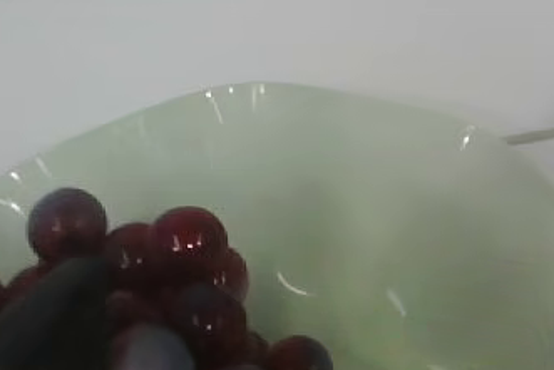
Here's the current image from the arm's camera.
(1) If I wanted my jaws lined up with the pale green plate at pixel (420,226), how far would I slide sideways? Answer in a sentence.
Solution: The lateral move that lines the hand up with the pale green plate at pixel (420,226) is 2.8 cm right.
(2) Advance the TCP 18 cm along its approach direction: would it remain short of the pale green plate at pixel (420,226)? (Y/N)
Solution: N
